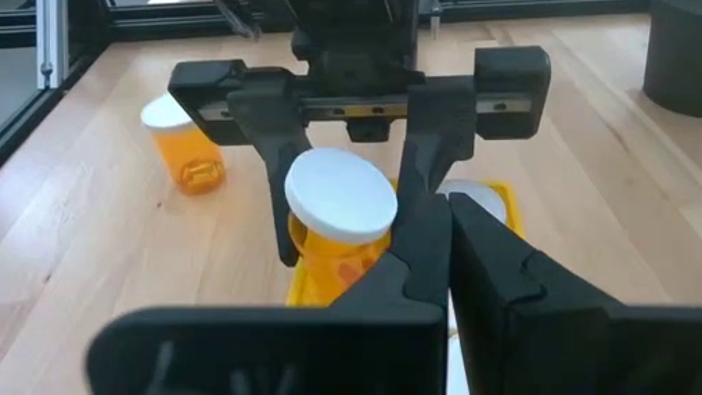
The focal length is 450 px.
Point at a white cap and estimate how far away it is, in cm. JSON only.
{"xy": [338, 189], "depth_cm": 17.7}
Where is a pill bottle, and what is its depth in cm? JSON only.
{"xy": [190, 153], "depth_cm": 31.3}
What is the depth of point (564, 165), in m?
0.364
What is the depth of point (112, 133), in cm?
39.5
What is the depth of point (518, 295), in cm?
6.1
